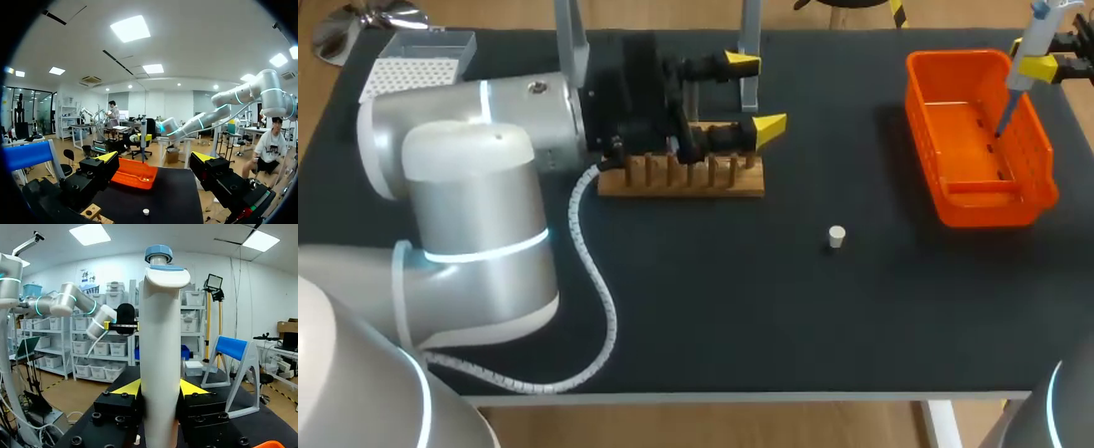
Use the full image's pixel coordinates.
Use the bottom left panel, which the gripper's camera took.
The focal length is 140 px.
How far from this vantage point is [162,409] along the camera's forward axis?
90 millimetres

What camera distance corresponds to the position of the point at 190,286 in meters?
2.585

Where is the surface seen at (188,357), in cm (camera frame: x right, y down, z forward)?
(60.8, 32.6, 211.9)

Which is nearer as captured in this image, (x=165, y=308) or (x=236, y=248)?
(x=165, y=308)

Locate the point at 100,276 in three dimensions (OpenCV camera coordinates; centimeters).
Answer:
(-108.2, -127.3, 279.1)

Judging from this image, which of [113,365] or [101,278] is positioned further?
[101,278]

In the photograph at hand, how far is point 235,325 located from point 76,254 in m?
3.781

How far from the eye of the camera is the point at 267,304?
2.399 m

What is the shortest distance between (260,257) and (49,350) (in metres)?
5.056

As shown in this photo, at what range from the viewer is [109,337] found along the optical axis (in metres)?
2.775

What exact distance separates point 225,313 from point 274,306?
148.0 cm

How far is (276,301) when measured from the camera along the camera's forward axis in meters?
2.351

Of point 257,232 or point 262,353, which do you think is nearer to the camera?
point 257,232

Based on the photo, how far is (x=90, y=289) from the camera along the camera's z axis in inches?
110.67

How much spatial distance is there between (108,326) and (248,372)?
279.0 centimetres

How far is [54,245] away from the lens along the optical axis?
1.996m

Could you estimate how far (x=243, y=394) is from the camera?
0.515 m
